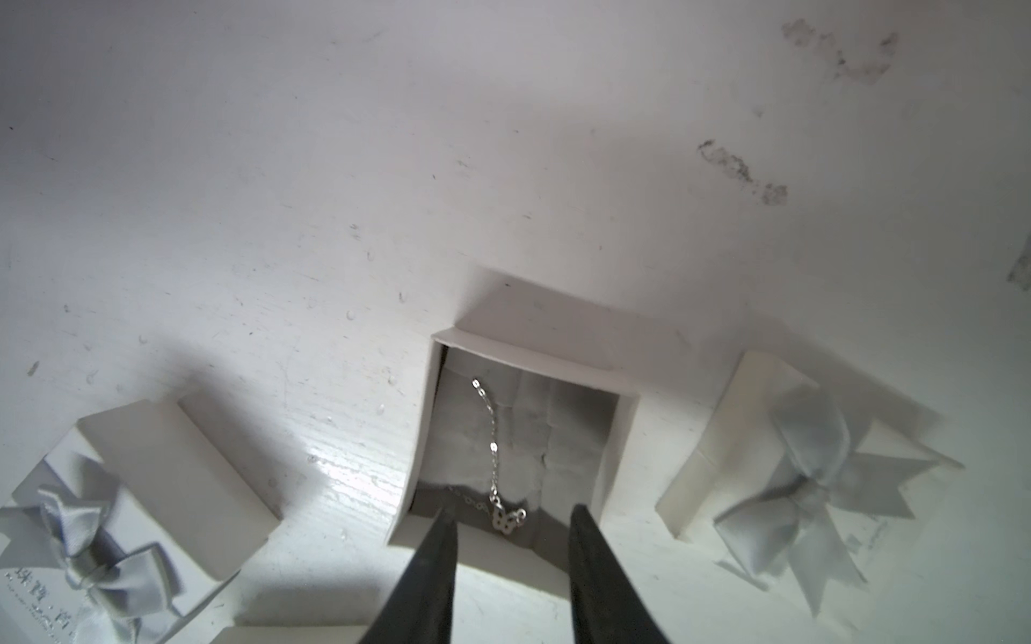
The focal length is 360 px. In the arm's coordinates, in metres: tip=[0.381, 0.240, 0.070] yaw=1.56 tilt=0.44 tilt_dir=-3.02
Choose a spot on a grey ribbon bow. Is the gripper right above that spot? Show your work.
Grey ribbon bow: at (782, 524)
Where the gripper would land: (522, 450)
Error right in the picture: about 0.089 m
Error up in the picture: about -0.016 m
Picture right, in the arm's axes = (cos(yaw), sin(yaw)) = (cos(1.56), sin(1.56)) = (0.011, 1.000)
Picture up, in the arm's axes = (-sin(yaw), cos(yaw)) = (-1.000, 0.011)
Move = error right * picture right + error up * picture up = 0.089 * (0.011, 1.000) + (-0.016) * (-1.000, 0.011) = (0.017, 0.089) m
New position = tip + move = (0.381, 0.240) + (0.017, 0.089) = (0.398, 0.329) m
Length of the move = sqrt(0.017^2 + 0.089^2) = 0.091 m
Lined up (within 0.02 m)? 0.091 >= 0.02, so no
